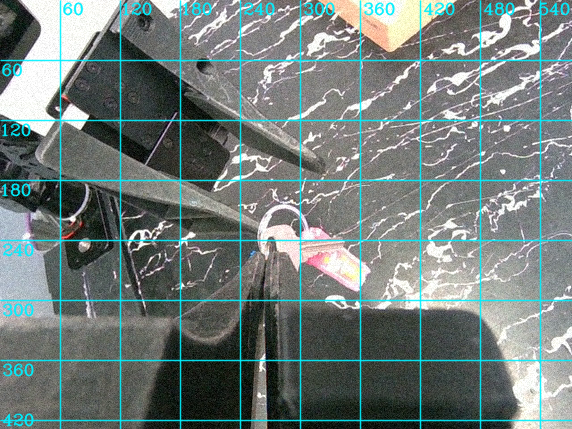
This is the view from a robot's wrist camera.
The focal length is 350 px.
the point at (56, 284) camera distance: 47.7 centimetres
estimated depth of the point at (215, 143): 22.6 centimetres
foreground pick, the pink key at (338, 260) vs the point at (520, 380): The pink key at (338, 260)
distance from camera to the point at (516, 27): 38.9 centimetres
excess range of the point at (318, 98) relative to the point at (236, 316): 36.4 centimetres
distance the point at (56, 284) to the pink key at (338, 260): 45.1 centimetres
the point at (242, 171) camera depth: 44.1 centimetres
